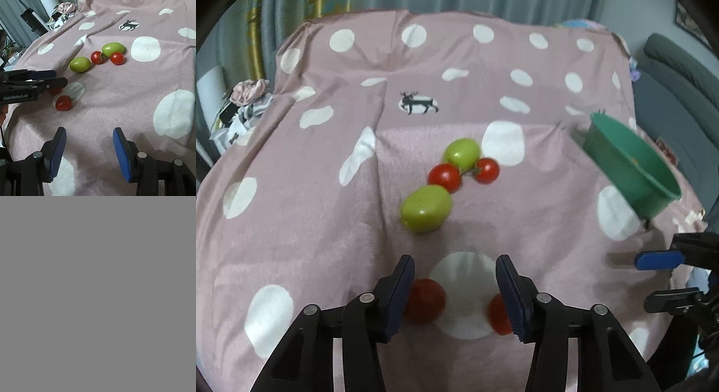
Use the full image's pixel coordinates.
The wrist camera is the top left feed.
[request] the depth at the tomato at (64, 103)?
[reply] 0.216 m
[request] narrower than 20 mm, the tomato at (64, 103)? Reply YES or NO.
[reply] NO
